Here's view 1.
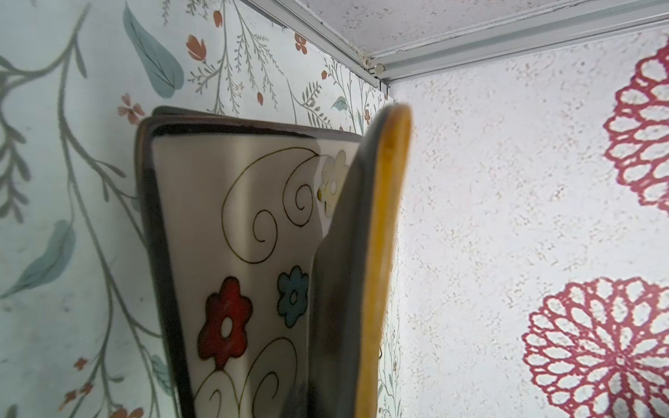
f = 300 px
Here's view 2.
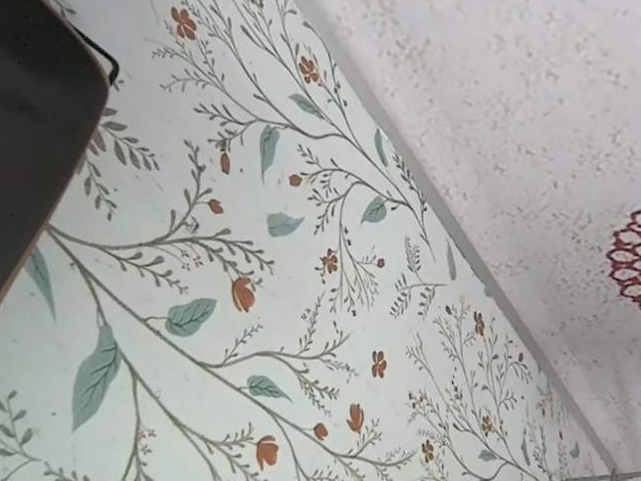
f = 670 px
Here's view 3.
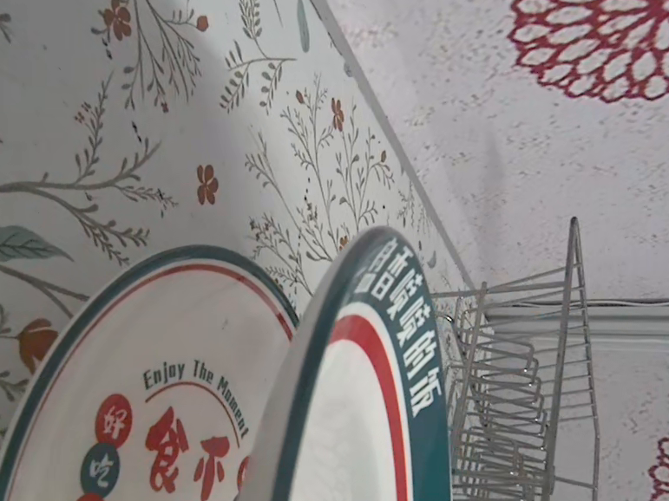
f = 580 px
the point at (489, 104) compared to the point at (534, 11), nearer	point at (534, 11)
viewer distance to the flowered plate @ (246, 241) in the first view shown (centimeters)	15
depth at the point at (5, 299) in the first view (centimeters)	9
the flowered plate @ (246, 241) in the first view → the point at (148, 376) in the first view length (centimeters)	7
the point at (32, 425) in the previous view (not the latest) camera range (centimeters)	25
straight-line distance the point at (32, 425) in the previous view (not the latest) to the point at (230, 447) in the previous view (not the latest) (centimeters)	9
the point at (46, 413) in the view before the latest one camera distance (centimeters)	26
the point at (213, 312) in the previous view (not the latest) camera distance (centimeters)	32
